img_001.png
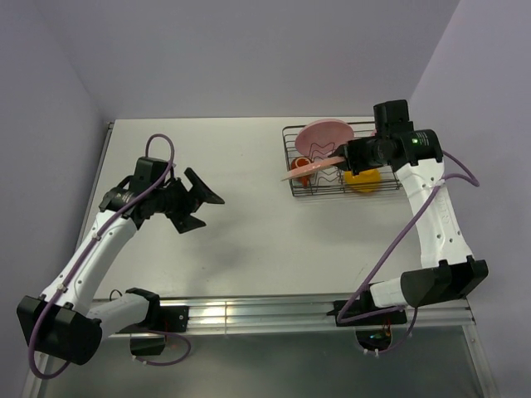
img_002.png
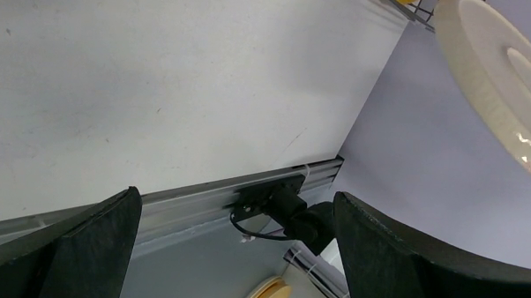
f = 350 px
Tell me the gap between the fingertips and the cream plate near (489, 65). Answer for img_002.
22.6 centimetres.
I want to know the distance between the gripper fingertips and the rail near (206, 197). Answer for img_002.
36.8 centimetres.
